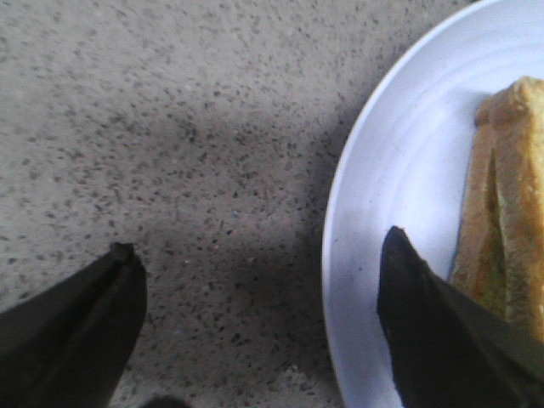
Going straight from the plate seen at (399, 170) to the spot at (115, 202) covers 112 mm.
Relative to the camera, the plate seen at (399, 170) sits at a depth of 167 mm.
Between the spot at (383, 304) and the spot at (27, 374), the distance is 81 mm.
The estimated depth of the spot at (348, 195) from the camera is 149 mm.
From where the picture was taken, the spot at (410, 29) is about 186 mm away.
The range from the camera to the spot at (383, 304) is 110 mm.
